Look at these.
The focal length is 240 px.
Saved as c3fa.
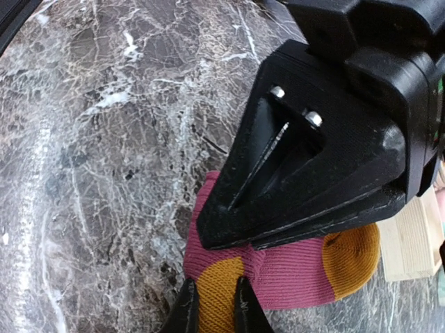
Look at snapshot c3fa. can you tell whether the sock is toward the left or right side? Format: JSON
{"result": "right"}
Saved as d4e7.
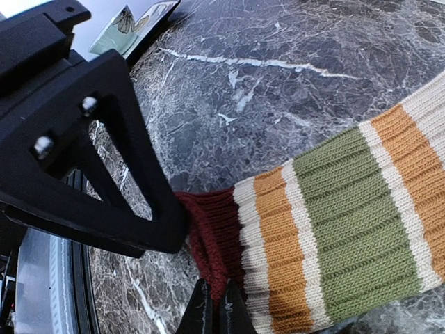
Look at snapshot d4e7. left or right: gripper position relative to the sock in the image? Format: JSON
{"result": "left"}
